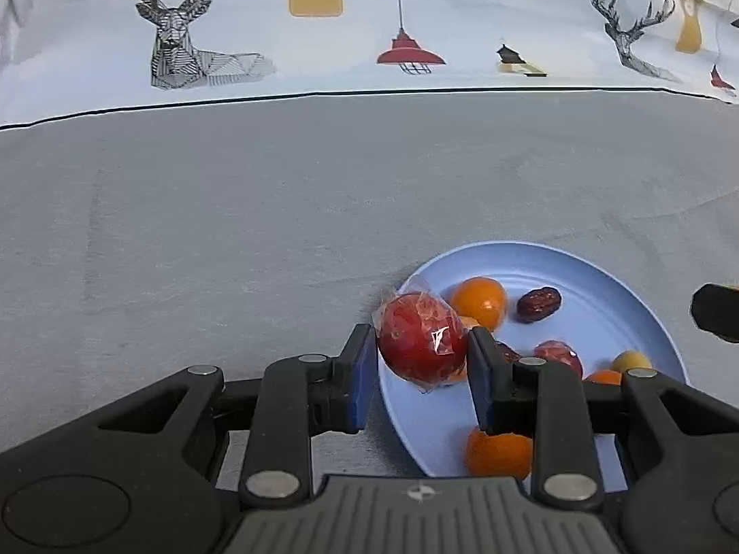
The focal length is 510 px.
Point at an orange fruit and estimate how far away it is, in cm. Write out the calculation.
Position in the image: (479, 300)
Edges: (457, 287), (505, 312)
Span in the image = sqrt((505 - 457)^2 + (312 - 287)^2) = 54 px
Physical span: about 3.3 cm
Distance from the camera = focal length * physical span / span in the image = 510 * 3.3 / 54 = 31.2 cm
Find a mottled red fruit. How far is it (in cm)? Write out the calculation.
Position in the image: (422, 336)
Edges: (394, 298), (448, 378)
Span in the image = sqrt((448 - 394)^2 + (378 - 298)^2) = 97 px
Physical span: about 3.0 cm
Distance from the camera = focal length * physical span / span in the image = 510 * 3.0 / 97 = 15.8 cm
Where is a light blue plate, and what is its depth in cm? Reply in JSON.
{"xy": [600, 318], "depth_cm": 34.0}
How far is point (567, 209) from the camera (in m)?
0.430
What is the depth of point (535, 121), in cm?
51.9
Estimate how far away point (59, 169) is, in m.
0.320
